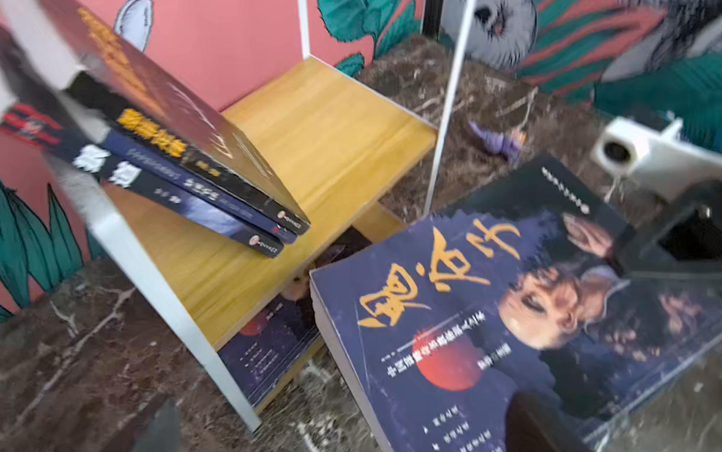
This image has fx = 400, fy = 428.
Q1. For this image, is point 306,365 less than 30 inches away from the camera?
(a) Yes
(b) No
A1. a

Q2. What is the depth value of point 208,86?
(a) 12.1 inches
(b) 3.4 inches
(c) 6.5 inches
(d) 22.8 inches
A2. d

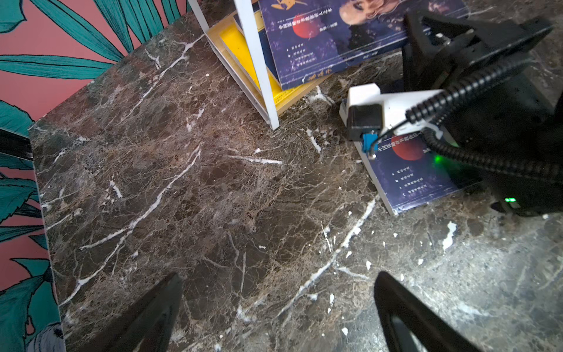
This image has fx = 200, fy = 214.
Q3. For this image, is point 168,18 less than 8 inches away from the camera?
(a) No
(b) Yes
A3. a

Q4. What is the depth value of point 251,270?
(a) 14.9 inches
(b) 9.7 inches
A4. b

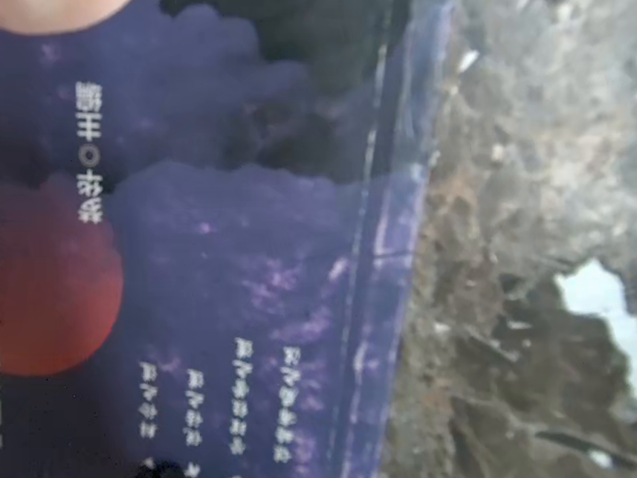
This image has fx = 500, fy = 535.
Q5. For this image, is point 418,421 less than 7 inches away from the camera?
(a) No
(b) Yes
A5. b

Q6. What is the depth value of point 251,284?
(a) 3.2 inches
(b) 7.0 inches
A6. a

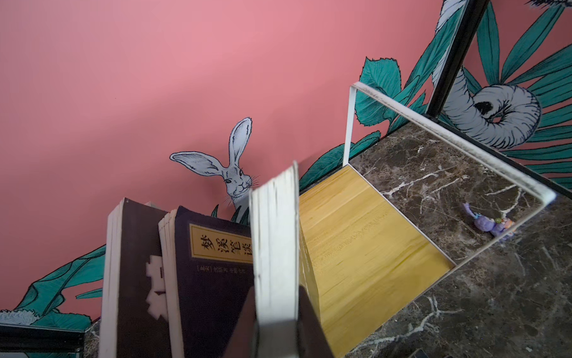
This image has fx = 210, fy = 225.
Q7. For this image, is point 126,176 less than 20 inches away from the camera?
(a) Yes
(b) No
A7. a

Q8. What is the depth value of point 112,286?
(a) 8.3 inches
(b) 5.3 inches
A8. b

